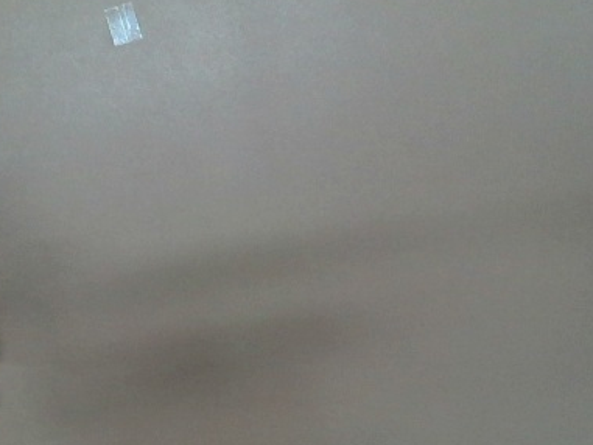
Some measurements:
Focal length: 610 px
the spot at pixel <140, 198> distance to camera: 51 cm.
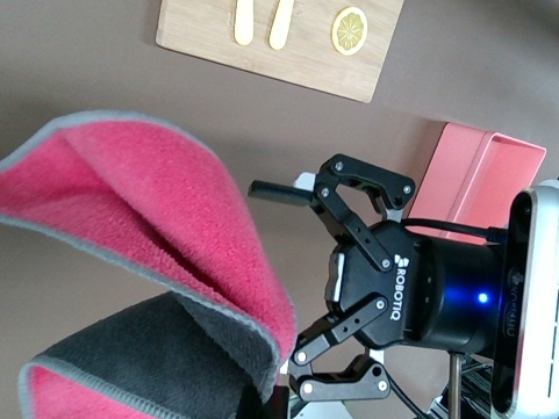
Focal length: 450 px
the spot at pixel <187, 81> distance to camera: 53 cm.
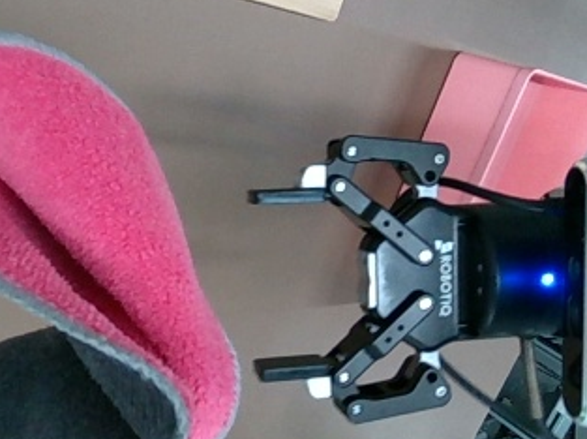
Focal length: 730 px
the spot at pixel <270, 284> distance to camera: 85 cm.
